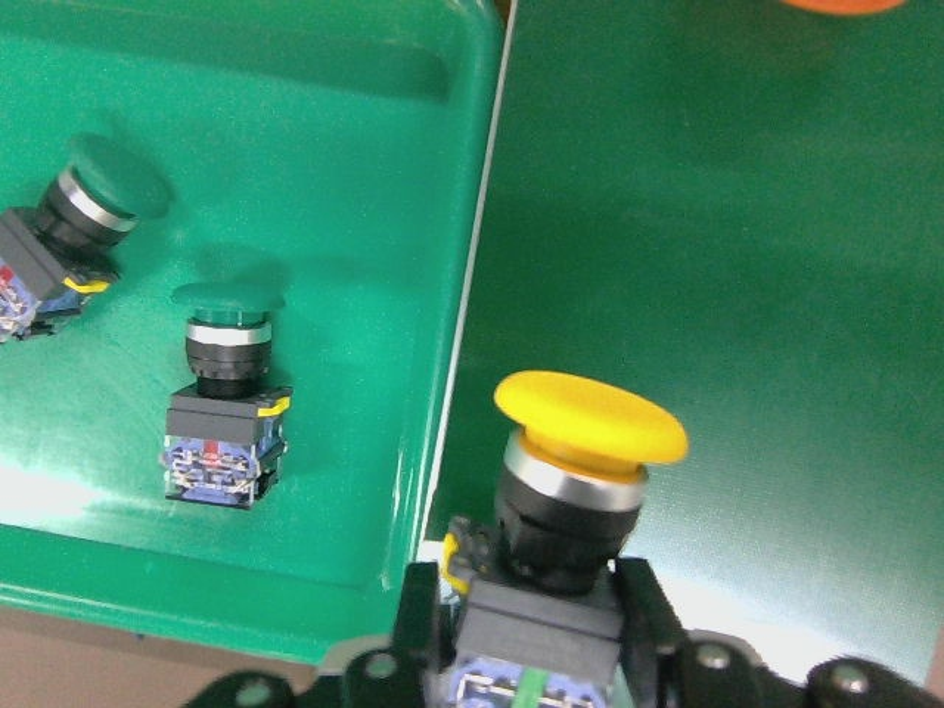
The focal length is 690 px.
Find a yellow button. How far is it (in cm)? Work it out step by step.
Location: (587, 424)
Edges: (495, 402), (686, 450)
Size in the image = √((686 - 495)² + (450 - 402)²) = 197 px
Real size ≈ 4.1 cm
Distance = focal length × real size / size in the image = 690 × 4.1 / 197 = 14.4 cm
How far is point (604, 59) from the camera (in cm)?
18.1
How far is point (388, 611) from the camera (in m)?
0.26
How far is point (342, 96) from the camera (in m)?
0.26
